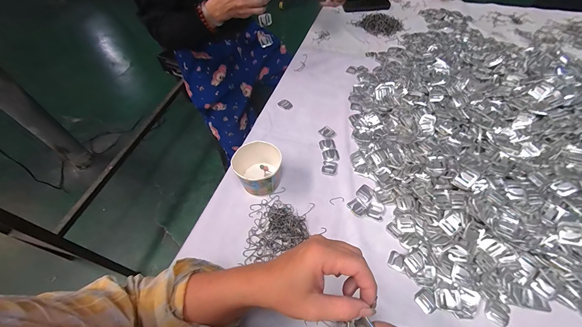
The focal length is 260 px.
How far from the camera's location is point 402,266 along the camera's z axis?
17.09 inches

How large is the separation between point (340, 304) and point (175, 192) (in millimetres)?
1368

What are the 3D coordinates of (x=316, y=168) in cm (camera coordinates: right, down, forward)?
(5.5, 1.0, 55.7)

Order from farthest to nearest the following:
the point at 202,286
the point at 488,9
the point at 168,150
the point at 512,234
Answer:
the point at 168,150, the point at 488,9, the point at 512,234, the point at 202,286

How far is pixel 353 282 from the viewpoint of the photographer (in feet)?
0.884

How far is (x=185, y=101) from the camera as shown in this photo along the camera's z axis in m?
1.820

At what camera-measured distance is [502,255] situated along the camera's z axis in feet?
1.368

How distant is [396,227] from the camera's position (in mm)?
476

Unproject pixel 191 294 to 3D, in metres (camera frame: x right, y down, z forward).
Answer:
(-0.109, 0.144, 0.282)

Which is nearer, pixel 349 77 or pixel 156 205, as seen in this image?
pixel 349 77

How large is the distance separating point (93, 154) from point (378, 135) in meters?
1.770

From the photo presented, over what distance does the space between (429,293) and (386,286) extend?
6.4 cm

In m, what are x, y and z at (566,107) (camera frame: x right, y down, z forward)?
(0.552, -0.112, 0.516)

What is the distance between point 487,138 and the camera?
0.531 m

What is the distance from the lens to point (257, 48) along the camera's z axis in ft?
2.985

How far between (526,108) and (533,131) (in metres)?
0.061

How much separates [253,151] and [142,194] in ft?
3.986

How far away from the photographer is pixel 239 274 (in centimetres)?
27.4

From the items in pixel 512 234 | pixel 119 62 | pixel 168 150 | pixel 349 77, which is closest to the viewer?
pixel 512 234

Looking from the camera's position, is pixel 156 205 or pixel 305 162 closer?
pixel 305 162

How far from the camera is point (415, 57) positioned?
29.68 inches

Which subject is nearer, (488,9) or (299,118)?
(299,118)

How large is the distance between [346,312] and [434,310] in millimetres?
251
